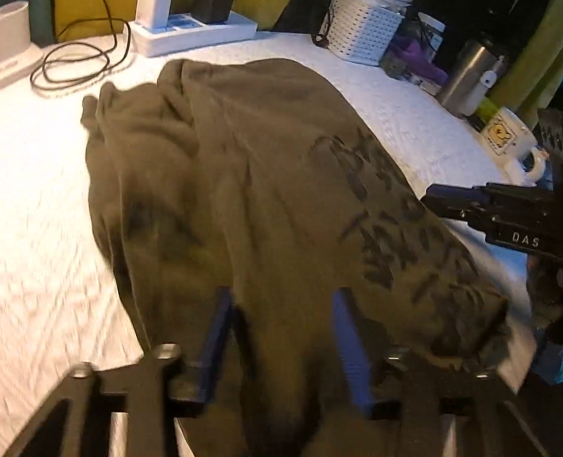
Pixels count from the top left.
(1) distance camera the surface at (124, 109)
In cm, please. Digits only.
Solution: 18.6
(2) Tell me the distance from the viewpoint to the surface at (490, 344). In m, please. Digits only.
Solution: 0.186
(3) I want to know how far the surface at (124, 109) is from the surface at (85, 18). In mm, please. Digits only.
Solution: 232
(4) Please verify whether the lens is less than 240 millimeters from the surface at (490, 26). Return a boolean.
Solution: false
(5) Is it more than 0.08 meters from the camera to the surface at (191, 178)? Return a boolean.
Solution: true
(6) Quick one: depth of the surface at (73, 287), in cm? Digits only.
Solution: 13.2
